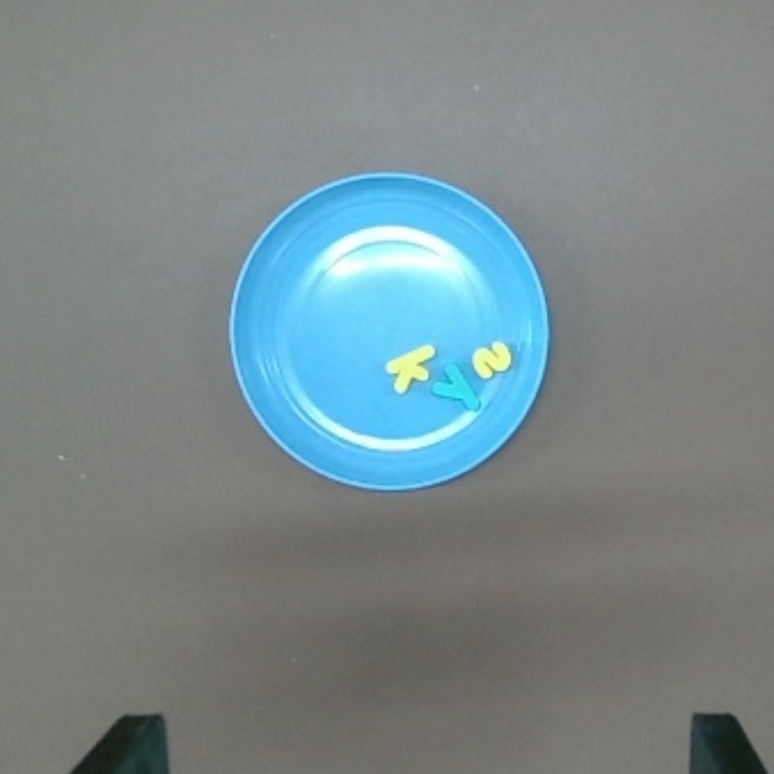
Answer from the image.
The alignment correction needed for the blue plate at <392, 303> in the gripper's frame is 52 mm to the left and 88 mm up.
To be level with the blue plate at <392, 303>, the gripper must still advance 415 mm.
